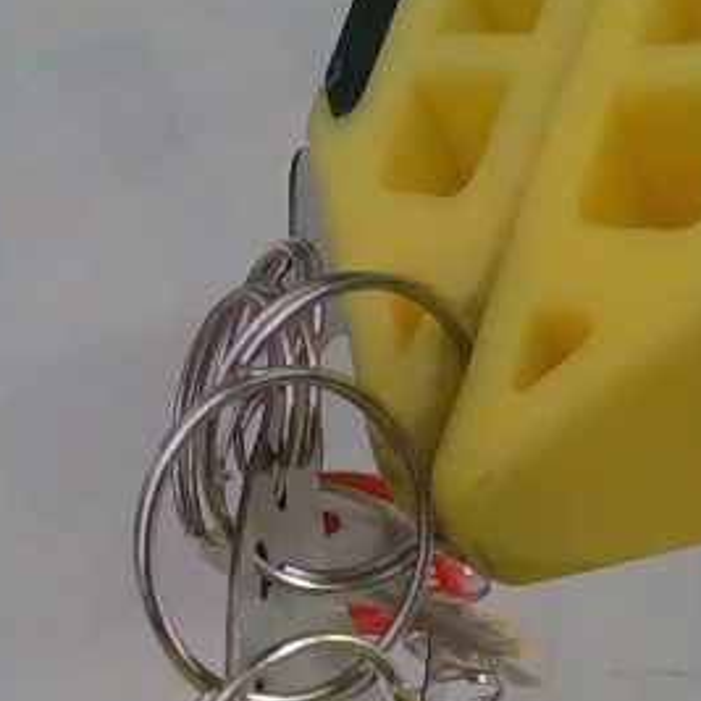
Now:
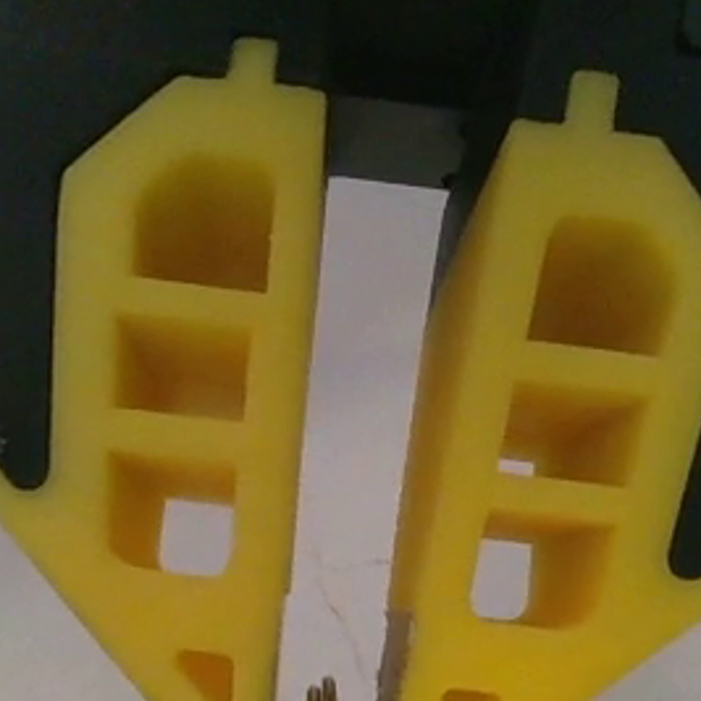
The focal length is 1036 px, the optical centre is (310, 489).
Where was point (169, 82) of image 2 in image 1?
moved
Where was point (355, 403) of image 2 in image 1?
hidden
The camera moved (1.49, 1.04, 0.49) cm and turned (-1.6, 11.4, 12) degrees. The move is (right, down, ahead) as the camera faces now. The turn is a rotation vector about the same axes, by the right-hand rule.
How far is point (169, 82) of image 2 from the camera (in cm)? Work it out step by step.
Same point in image 1: it moved, so can't triangulate
Depth by eye ≈ 8.0 cm
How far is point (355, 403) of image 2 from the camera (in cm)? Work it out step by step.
Same point in image 1: hidden, so can't triangulate
Depth by eye ≈ 32.6 cm
